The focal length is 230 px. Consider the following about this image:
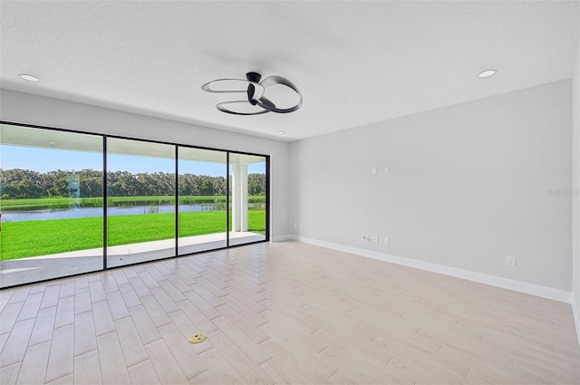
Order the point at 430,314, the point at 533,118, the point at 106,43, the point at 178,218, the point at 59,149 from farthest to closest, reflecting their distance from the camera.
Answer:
the point at 178,218 → the point at 59,149 → the point at 533,118 → the point at 430,314 → the point at 106,43

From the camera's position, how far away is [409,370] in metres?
1.75

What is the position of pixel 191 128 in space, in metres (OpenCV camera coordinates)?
(-2.00, -1.31, 4.78)

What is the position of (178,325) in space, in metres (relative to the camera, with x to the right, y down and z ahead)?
(-1.11, 1.33, 2.34)

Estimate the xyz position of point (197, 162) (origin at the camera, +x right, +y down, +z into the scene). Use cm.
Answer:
(-204, -66, 516)

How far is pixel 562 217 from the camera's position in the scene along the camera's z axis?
2891 mm

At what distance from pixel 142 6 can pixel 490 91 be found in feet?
13.4

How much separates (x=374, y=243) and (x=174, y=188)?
13.8 ft

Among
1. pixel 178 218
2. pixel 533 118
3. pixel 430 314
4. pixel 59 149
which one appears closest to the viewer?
pixel 430 314

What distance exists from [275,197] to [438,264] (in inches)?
152

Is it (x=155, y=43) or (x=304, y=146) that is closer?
(x=155, y=43)

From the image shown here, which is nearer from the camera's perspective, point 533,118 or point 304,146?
point 533,118

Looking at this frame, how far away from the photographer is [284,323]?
7.81ft

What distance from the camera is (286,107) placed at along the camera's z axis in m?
3.74

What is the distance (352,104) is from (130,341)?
398 centimetres

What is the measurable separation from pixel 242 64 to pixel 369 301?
310 cm

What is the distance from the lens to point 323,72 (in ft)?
8.77

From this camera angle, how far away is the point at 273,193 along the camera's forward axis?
20.5ft

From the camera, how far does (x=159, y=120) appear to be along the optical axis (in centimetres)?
438

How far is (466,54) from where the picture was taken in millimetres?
2322

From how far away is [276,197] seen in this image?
6.33 metres

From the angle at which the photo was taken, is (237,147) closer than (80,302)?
No

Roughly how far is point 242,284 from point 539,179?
165 inches
